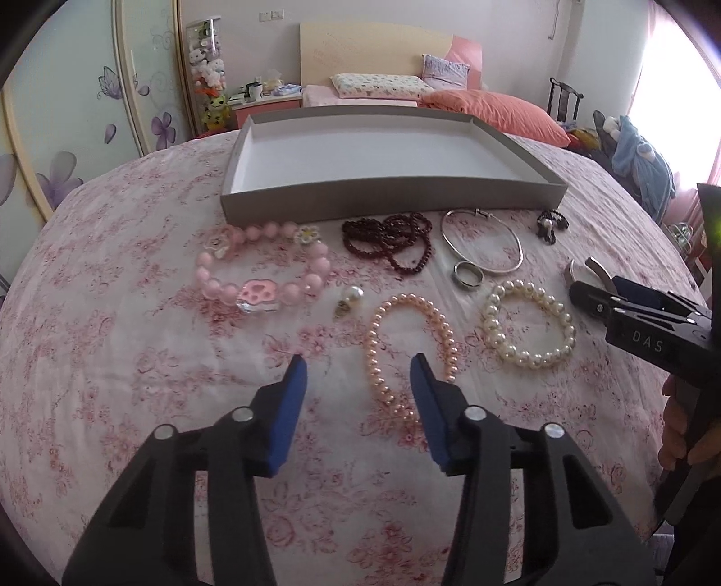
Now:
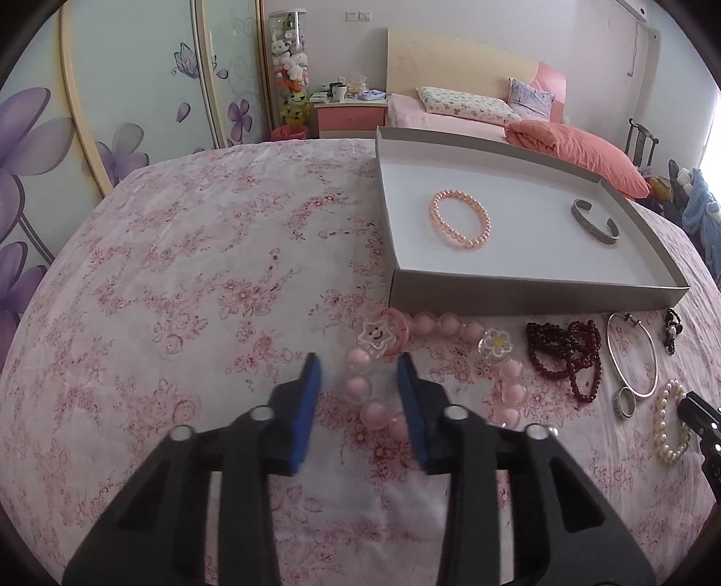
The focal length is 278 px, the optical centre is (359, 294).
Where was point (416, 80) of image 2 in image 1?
[332, 70]
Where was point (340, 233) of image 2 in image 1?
[212, 195]
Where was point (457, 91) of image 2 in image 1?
[370, 74]
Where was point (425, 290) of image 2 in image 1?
[245, 207]
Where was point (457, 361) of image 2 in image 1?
[278, 254]
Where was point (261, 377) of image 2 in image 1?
[152, 289]
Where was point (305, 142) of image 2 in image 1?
[202, 140]
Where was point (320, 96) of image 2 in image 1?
[237, 98]
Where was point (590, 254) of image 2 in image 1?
[438, 173]
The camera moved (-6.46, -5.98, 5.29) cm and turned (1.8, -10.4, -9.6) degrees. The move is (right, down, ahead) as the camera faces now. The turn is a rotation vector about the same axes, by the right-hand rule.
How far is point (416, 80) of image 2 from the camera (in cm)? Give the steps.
Same point in image 1: (332, 70)
Lens distortion: too large to triangulate
Estimated depth ≈ 148.7 cm
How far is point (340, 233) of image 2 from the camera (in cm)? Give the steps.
Same point in image 1: (212, 195)
Lens distortion: too large to triangulate
Estimated depth ≈ 18.7 cm
